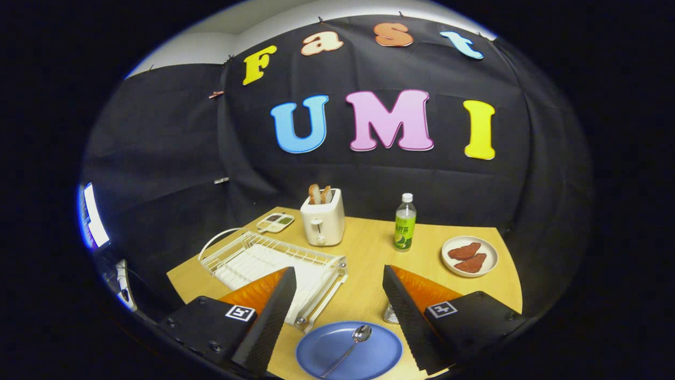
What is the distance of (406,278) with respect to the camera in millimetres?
108

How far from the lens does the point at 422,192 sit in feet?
2.253

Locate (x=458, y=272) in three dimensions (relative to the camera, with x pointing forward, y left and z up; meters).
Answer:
(0.327, -0.313, -0.238)

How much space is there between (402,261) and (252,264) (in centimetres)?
47.4

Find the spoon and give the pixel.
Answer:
(349, 348)

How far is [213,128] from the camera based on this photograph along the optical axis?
0.868m

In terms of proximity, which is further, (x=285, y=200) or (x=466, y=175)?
(x=285, y=200)

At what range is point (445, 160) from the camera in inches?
24.22

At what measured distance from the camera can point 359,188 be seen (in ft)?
2.537

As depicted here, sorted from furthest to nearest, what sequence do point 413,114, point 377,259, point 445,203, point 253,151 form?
point 253,151
point 445,203
point 413,114
point 377,259

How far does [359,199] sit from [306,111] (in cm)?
52.1

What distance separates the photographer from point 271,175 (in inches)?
35.73

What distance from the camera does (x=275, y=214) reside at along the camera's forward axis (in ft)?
2.749

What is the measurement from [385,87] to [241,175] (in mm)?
948

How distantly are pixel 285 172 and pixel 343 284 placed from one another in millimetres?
673

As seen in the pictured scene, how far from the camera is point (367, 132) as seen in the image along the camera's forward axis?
0.676 meters

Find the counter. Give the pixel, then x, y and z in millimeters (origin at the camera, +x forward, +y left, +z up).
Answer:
(368, 251), at (526, -100, -222)

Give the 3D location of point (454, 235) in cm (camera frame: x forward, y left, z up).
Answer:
(51.6, -42.1, -18.4)

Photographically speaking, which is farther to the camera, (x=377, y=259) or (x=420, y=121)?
(x=420, y=121)
